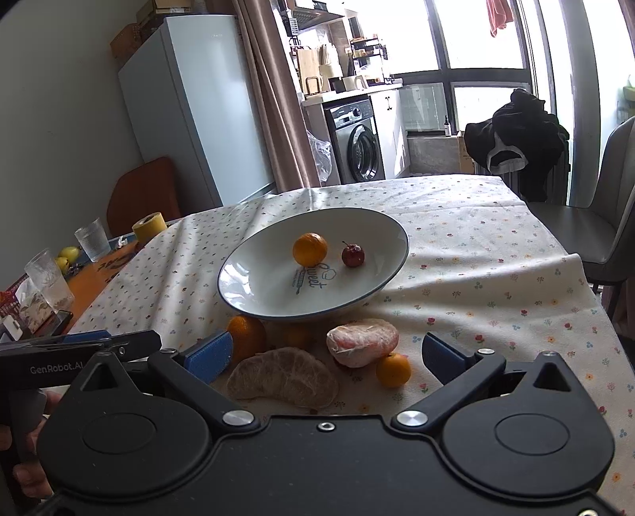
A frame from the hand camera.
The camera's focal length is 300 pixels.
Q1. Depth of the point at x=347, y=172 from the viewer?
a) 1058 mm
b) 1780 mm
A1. b)

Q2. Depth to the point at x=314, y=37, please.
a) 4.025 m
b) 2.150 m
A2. b)

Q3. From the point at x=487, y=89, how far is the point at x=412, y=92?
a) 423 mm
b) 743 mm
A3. b)

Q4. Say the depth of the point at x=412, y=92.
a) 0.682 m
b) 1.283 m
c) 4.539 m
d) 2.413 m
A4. d)

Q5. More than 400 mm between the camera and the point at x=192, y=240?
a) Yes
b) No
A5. a)

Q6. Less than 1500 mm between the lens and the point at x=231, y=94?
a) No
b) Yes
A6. b)

